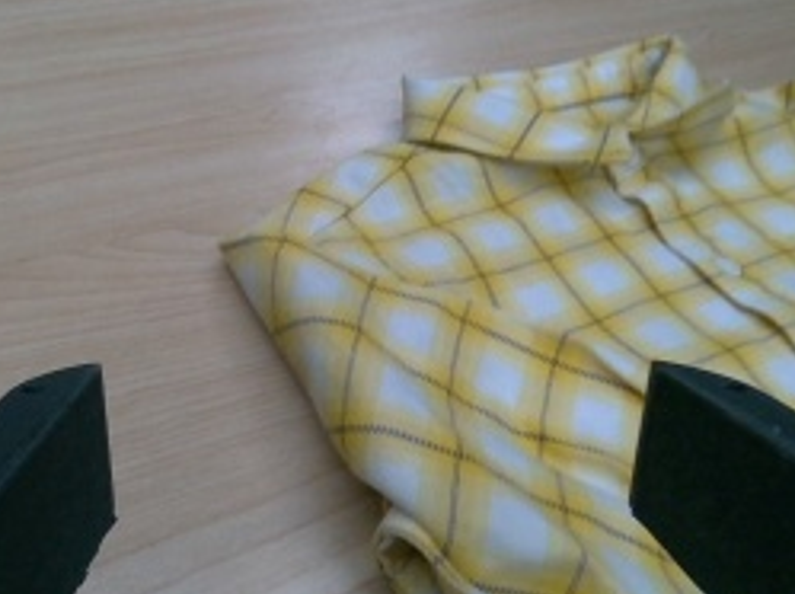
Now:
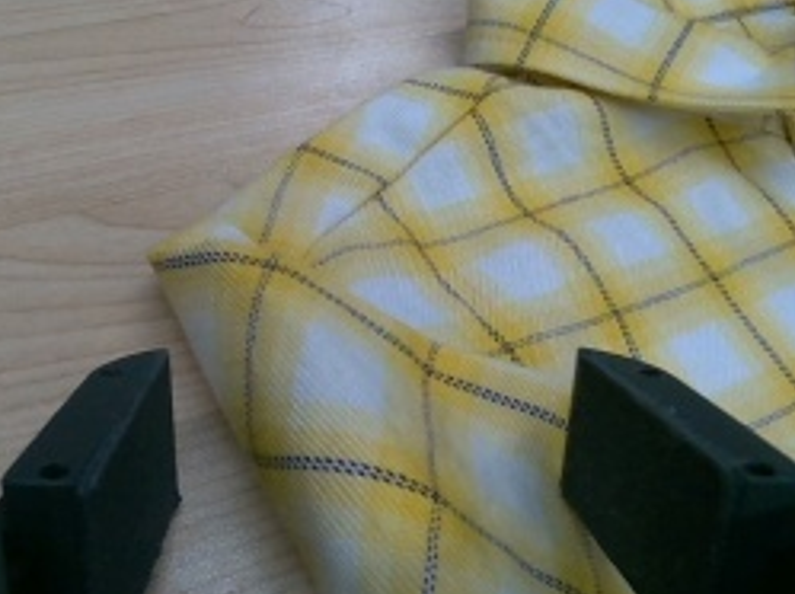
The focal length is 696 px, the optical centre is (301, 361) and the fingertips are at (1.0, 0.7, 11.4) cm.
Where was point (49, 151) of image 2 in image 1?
[156, 196]
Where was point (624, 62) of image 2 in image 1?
[495, 136]
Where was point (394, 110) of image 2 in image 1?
[355, 168]
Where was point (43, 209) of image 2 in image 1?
[156, 226]
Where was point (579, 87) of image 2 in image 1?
[468, 152]
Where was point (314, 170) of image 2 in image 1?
[308, 202]
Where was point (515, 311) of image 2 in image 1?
[420, 272]
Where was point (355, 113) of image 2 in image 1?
[333, 170]
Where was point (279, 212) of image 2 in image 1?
[288, 224]
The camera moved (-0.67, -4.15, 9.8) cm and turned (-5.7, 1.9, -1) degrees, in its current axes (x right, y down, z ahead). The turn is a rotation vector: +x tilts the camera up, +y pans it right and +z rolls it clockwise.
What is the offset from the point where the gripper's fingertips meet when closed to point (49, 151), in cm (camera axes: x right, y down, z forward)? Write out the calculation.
Match in image 1: (156, 196)
Lens distortion: small
With the camera's turn undone = (156, 196) rotated by (5.7, -1.9, 1) degrees = (131, 116)
Disparity in x = 131 - 49 = 82 px
Pixels from centre = 131 - 301 = -170 px
Depth = (focal length * move right - pixels from centre * move ahead) / disparity = (696 * (-0.67) - (-170) * 9.8) / 82 = (-466.32 - (-1666)) / 82 = 1199.68 / 82 = 14.6 cm
Right of the camera = (x - centre x) * depth / focal length = (49 - 301) * 14.6 / 696 = -5.3 cm
Down from the camera = (y - centre y) * depth / focal length = (151 - 361) * 14.6 / 696 = -4.4 cm
Offset = (right, down, depth) - fingertips = (-5.3, -4.4, 14.6) - (1.0, 0.7, 11.4) = (-6.3, -5.1, 3.2) cm
If I closed now, would that point be between the fingertips? no
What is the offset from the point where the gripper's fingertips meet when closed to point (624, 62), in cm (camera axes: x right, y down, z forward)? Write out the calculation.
Match in image 1: (495, 136)
Lens distortion: small
With the camera's turn undone = (495, 136) rotated by (5.7, -1.9, 1) degrees = (482, 63)
Disparity in x = 482 - 624 = -142 px
Pixels from centre = 482 - 301 = 181 px
Depth = (focal length * move right - pixels from centre * move ahead) / disparity = (696 * (-0.67) - 181 * 9.8) / (-142) = (-466.32 - 1773.8) / (-142) = -2240.12 / (-142) = 15.8 cm
Right of the camera = (x - centre x) * depth / focal length = (624 - 301) * 15.8 / 696 = 7.3 cm
Down from the camera = (y - centre y) * depth / focal length = (62 - 361) * 15.8 / 696 = -6.8 cm
Offset = (right, down, depth) - fingertips = (7.3, -6.8, 15.8) - (1.0, 0.7, 11.4) = (6.3, -7.5, 4.4) cm
If I closed now, would that point be between the fingertips? no
